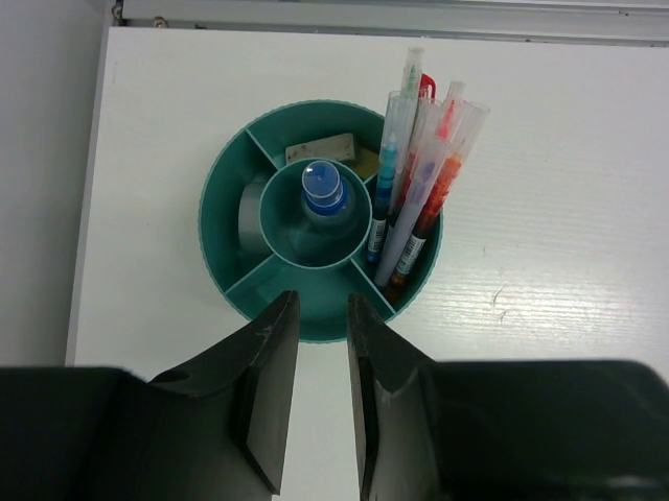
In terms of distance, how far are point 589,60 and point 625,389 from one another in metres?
0.39

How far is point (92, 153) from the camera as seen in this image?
1.184ft

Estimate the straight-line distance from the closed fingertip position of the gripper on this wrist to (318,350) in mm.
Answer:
193

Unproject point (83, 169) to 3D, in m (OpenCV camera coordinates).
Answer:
(-0.275, -0.094, 0.438)

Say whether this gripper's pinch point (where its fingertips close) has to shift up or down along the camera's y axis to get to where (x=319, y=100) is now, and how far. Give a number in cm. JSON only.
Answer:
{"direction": "up", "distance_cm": 11.0}

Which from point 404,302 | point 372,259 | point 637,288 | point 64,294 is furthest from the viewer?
point 64,294

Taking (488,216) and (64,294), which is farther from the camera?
(64,294)

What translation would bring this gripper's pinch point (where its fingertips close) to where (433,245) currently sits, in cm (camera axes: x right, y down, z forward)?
(6.2, -2.2, 9.1)

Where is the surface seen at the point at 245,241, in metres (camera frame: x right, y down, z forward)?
(-0.063, -0.010, 0.279)

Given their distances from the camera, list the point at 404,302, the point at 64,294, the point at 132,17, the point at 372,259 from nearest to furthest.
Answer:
the point at 404,302, the point at 372,259, the point at 132,17, the point at 64,294

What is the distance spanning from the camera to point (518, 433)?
31 mm

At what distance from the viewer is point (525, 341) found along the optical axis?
323 millimetres

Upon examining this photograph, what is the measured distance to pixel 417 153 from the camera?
21.5 centimetres

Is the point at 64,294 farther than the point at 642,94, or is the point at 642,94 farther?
the point at 64,294

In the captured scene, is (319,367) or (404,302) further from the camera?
(319,367)

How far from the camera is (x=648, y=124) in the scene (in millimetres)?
328

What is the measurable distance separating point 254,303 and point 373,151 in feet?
0.43

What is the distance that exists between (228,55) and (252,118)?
61 mm

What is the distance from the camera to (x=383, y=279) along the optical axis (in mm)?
265

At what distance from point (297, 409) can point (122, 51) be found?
13.64 inches

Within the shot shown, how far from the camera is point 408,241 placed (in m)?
0.25

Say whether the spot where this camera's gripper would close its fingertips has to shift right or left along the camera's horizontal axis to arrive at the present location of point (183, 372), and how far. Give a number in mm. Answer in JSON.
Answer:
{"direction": "left", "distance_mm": 23}

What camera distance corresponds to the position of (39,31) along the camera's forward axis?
37.2 centimetres

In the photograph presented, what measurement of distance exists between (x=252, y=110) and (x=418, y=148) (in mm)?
190

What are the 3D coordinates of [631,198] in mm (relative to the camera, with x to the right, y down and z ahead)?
(237, -46, 325)

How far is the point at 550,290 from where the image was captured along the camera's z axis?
12.78 inches
